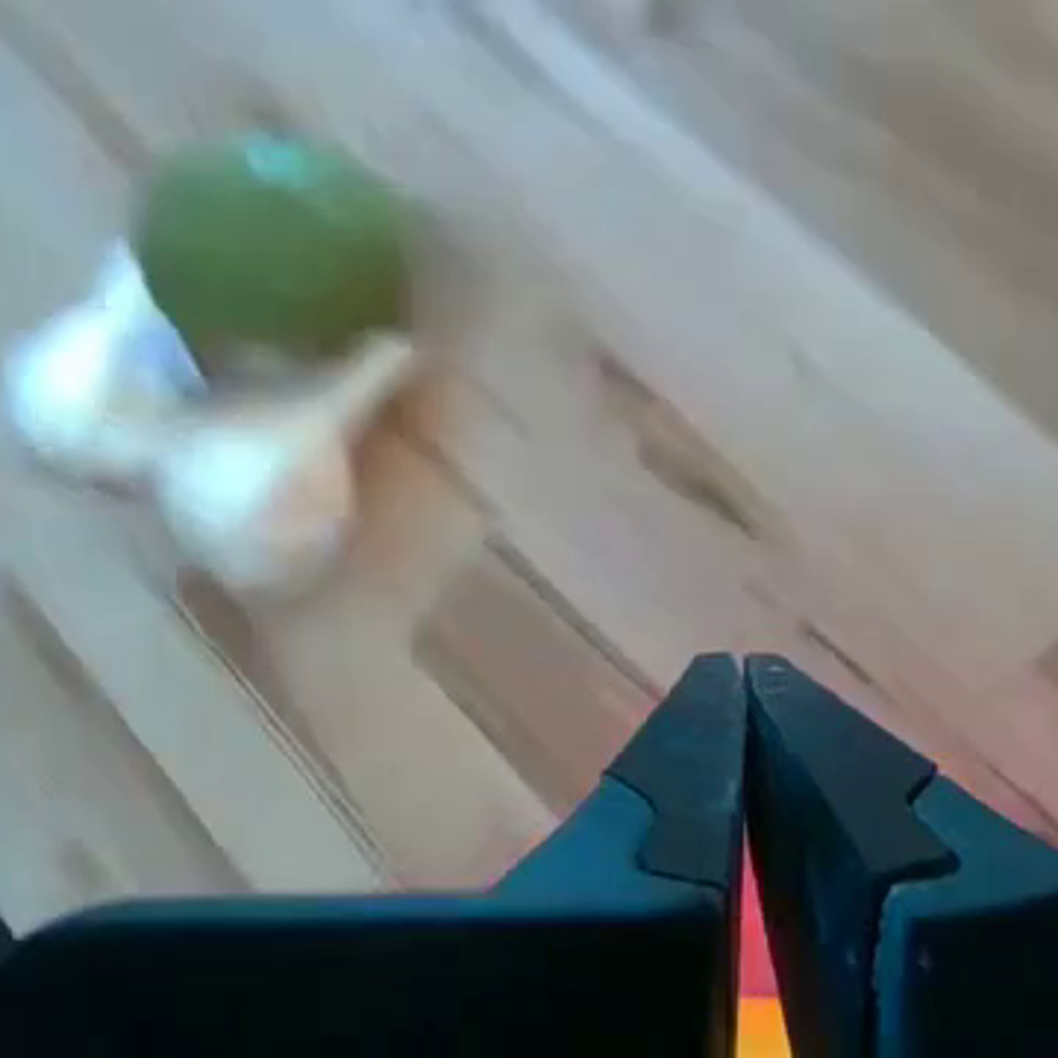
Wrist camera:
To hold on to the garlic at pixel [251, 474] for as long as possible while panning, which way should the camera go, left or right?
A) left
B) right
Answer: A) left
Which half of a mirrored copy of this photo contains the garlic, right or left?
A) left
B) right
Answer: B) right
